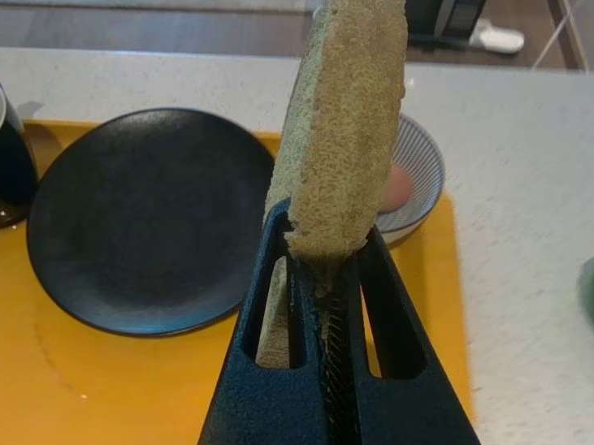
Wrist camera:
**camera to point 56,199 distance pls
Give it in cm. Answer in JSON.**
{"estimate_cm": 39.6}

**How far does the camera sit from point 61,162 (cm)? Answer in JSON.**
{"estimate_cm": 40.9}

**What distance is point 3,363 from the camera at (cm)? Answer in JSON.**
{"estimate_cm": 34.8}

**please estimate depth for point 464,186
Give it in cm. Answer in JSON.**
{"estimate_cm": 45.0}

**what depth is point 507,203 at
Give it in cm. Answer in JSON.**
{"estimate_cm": 44.4}

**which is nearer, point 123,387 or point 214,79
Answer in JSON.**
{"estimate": "point 123,387"}

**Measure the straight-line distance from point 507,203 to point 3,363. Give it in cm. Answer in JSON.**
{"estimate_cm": 40.7}

